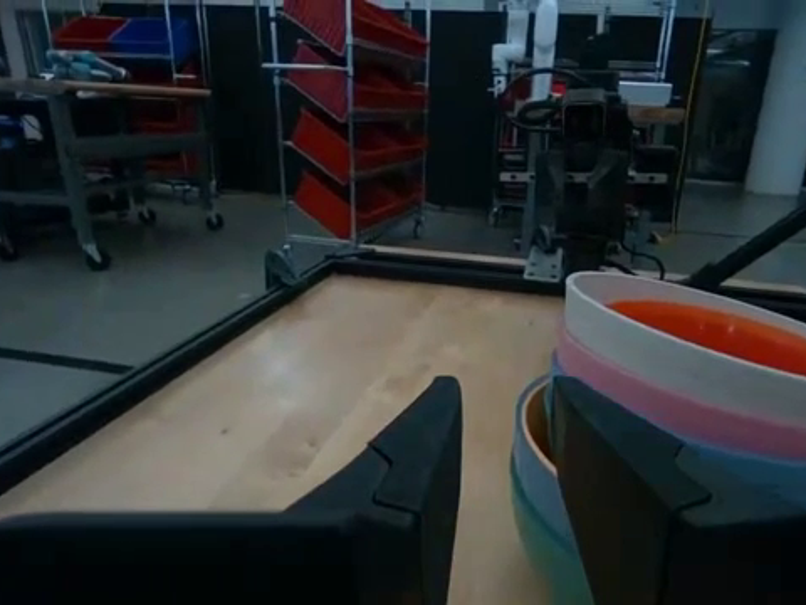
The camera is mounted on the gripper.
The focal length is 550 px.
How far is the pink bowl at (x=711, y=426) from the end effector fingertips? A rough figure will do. ~12 cm
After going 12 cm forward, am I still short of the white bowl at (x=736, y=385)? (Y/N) N
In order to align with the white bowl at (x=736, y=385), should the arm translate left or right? right
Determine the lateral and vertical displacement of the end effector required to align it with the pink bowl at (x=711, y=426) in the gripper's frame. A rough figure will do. right: 8 cm, down: 5 cm
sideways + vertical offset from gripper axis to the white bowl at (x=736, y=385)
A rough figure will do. right: 8 cm, down: 3 cm
